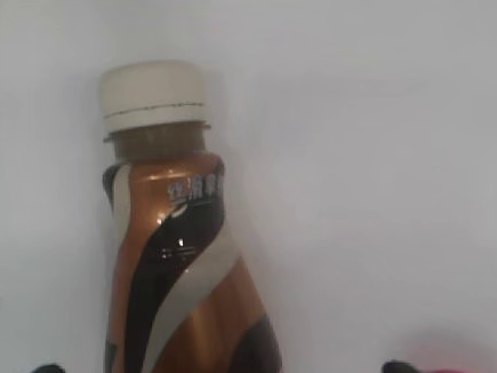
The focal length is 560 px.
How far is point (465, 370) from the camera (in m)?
0.213
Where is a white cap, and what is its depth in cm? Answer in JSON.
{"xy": [154, 92], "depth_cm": 15.3}
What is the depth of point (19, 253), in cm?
20.1
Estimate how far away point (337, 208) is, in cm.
19.9
